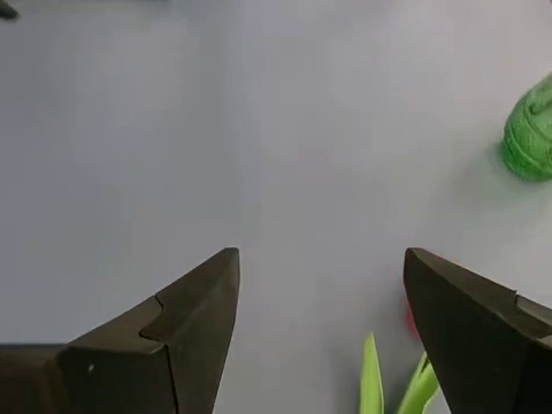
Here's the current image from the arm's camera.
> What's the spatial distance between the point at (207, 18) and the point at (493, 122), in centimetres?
30.9 centimetres
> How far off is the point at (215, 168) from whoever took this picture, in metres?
0.325 metres
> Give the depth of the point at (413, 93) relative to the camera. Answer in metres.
0.345 metres
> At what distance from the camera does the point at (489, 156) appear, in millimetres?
313 millimetres
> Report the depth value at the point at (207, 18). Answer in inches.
15.8 inches
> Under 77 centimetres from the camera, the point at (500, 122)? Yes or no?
yes
